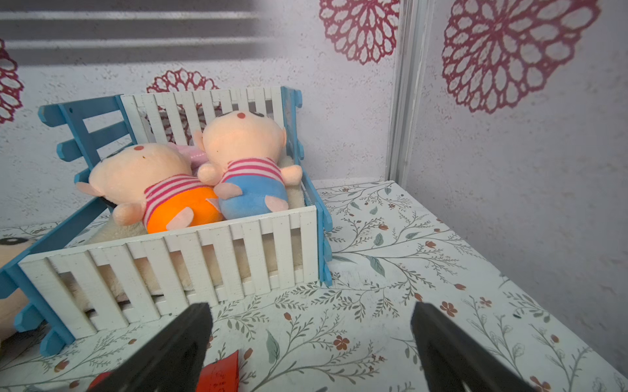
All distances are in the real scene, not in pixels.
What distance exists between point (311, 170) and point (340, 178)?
7.9 cm

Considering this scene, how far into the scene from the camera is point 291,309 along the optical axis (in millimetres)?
253

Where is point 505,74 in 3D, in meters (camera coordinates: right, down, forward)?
(0.261, -0.148, 0.294)

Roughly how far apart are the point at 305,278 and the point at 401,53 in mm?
463

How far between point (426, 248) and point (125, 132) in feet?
1.75

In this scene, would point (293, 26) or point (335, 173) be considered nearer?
point (293, 26)

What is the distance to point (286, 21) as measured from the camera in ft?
1.39

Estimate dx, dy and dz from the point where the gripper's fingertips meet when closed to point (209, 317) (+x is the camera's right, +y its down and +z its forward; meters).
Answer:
(-0.045, 0.000, 0.001)

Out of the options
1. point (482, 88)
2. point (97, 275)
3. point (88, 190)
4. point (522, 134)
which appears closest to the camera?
point (97, 275)

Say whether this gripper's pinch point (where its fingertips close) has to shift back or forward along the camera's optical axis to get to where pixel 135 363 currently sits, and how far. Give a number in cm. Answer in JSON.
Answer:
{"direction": "back", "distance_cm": 3.0}

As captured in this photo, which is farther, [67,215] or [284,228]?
[67,215]

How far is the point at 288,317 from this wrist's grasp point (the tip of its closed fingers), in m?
0.17

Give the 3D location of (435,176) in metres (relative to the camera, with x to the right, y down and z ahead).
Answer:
(0.252, -0.030, 0.444)

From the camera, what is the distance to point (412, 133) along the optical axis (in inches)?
19.67

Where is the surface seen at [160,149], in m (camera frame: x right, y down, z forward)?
(-0.203, -0.054, 0.295)

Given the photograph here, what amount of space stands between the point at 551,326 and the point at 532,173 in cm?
16.2

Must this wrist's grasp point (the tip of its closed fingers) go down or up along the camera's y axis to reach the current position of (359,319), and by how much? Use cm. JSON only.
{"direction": "down", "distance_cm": 7.9}

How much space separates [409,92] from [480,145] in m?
0.20

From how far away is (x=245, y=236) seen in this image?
0.23m

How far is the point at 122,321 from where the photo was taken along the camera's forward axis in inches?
9.38

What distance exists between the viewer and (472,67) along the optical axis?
0.34m

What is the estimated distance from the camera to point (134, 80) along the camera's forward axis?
0.42 metres

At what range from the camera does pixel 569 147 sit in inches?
9.34

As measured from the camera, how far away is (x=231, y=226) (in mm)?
227

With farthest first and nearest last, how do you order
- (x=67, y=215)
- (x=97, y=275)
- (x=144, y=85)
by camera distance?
(x=67, y=215) > (x=144, y=85) > (x=97, y=275)

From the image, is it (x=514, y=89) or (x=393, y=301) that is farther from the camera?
(x=514, y=89)
